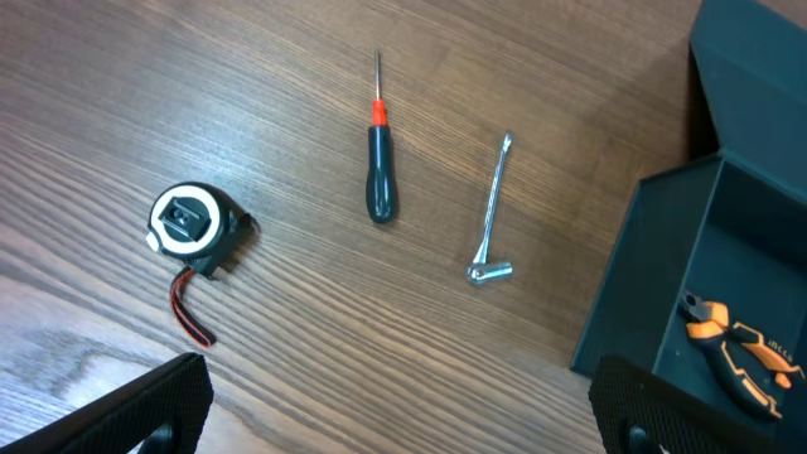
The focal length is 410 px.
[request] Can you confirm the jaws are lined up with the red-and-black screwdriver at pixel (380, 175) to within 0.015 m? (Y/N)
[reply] N
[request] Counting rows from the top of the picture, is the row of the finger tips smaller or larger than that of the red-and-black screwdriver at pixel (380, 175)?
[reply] Larger
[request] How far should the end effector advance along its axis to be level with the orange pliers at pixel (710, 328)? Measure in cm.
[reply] ~19.3 cm
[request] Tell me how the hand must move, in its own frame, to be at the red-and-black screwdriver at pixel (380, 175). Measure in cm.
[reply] Left 1.8 cm, down 2.9 cm and forward 22.4 cm
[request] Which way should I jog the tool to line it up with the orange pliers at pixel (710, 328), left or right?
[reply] Right
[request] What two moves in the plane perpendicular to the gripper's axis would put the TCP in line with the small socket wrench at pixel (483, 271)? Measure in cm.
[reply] Right 6.2 cm and down 9.8 cm
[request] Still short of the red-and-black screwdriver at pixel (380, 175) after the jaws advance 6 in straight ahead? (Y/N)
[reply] Y
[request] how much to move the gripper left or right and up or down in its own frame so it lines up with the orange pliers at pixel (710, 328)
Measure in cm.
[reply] Right 25.3 cm and down 14.9 cm
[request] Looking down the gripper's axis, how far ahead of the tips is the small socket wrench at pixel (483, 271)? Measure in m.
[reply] ~0.200 m
